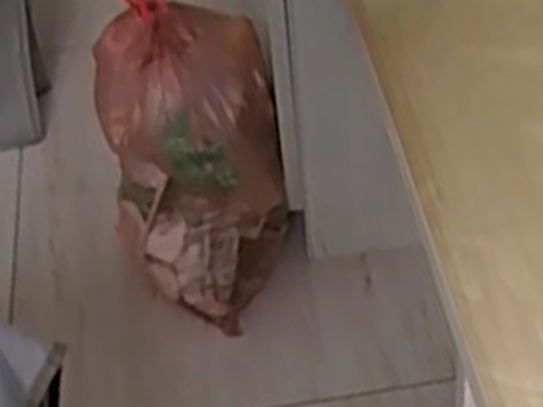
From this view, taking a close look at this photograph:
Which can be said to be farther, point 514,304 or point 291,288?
point 291,288

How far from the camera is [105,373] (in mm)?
1312

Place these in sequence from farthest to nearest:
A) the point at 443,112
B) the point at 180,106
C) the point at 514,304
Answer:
the point at 180,106 → the point at 443,112 → the point at 514,304

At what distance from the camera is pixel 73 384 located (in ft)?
4.291

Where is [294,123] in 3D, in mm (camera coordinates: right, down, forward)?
(27, -91, 1294)

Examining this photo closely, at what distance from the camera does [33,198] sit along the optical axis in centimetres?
150.6

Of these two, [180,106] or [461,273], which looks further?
[180,106]

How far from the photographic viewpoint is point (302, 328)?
1.327 metres

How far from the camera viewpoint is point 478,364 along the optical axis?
39.2 cm

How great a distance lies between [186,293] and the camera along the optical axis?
1.275m

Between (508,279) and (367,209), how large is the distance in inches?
36.58

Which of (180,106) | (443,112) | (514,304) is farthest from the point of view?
(180,106)

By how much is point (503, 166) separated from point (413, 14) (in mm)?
130

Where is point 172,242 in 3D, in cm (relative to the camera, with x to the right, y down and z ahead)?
(-10.9, 4.3, 126.7)

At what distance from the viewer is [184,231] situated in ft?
4.123

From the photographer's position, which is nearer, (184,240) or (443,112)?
(443,112)

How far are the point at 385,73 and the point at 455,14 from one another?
4.8 centimetres

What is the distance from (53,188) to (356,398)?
522 mm

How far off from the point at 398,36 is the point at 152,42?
26.63 inches

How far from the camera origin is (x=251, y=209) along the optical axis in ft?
4.132

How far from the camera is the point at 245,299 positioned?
4.278 feet

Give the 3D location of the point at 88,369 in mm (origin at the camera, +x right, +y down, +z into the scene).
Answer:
(-208, 189, 1315)

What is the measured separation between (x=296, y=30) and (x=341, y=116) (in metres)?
0.111
